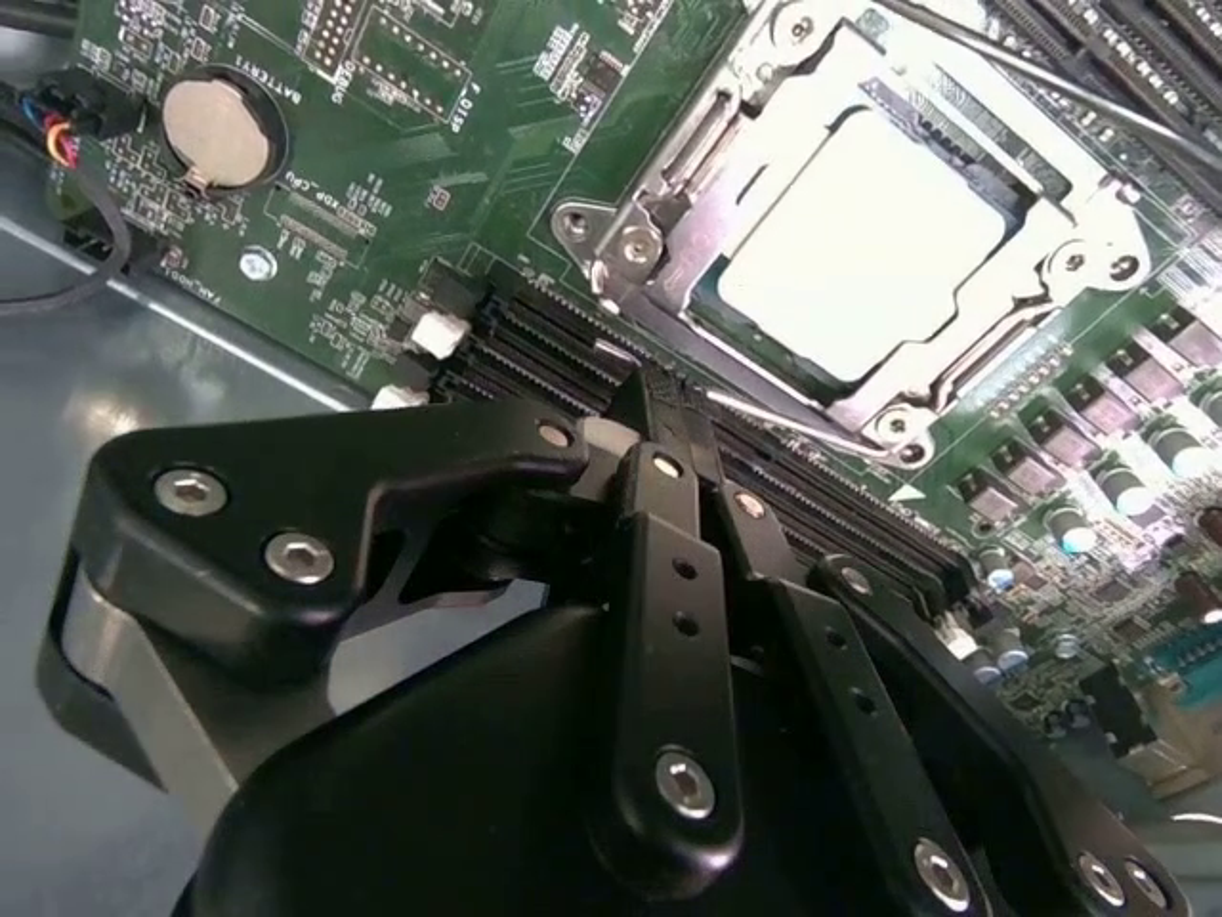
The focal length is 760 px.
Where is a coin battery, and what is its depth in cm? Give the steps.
Location: (220, 121)
Endpoints: (166, 143), (280, 113)
Size in the image = √((280 - 166)² + (143 - 113)²) = 118 px
Physical size ≈ 2.3 cm
Depth = focal length · physical size / size in the image = 760 · 2.3 / 118 = 14.8 cm
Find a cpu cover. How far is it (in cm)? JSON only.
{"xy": [659, 184], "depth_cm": 14.1}
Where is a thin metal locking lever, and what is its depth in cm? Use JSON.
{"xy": [800, 425], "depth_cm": 17.4}
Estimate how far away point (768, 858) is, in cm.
6.7
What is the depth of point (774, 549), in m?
0.116
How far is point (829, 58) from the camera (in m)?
0.126
